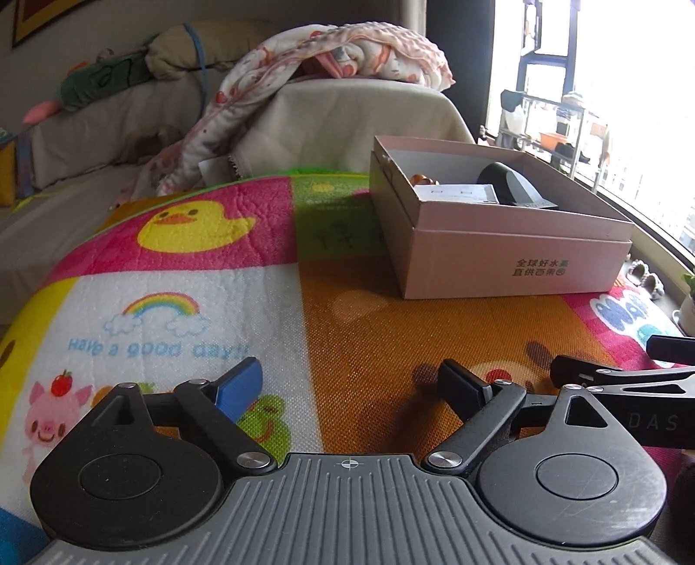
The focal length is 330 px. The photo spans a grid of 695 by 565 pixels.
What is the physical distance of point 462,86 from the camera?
836 millimetres

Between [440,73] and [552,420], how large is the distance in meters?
0.657

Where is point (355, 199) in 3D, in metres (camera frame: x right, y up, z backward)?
(0.007, 0.095, -0.344)

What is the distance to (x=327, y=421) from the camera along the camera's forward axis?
0.451ft

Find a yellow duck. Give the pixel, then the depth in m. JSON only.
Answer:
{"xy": [196, 226], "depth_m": 0.288}

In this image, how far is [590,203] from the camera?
23.6 centimetres

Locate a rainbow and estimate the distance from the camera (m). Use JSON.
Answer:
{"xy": [159, 304], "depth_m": 0.191}

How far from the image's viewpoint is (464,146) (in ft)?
1.089

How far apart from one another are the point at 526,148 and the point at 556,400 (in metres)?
2.990

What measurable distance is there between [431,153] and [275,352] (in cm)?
28.1

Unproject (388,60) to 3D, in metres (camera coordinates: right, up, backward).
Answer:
(0.062, 0.351, -0.412)

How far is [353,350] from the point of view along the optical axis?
0.173 metres

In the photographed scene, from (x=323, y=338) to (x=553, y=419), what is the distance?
0.131 metres

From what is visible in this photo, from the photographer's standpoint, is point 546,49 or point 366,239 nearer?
point 366,239

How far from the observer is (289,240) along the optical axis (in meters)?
0.268

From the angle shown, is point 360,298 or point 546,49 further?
point 546,49

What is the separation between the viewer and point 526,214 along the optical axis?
6.91 inches

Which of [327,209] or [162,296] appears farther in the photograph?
[327,209]

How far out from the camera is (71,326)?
16.3 centimetres
